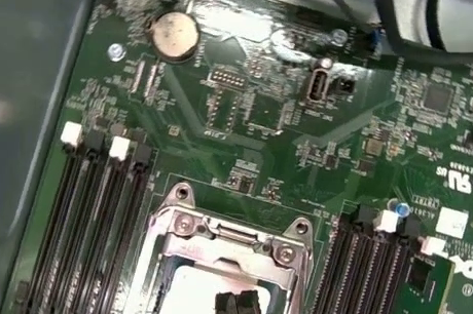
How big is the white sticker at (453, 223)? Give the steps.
True span: about 1.3 cm
Edges: (438, 219), (465, 226)
Span in pixels = sqrt((465 - 438)^2 + (226 - 219)^2) = 28 px
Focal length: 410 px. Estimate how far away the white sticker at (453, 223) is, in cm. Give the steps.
Depth = focal length * true span / span in pixels = 410 * 1.3 / 28 = 19.0 cm
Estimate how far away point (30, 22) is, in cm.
14.1
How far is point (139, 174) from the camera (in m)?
0.178
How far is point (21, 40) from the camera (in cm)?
13.8
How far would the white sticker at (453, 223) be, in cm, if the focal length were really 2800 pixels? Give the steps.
Depth = focal length * true span / span in pixels = 2800 * 1.3 / 28 = 130.0 cm
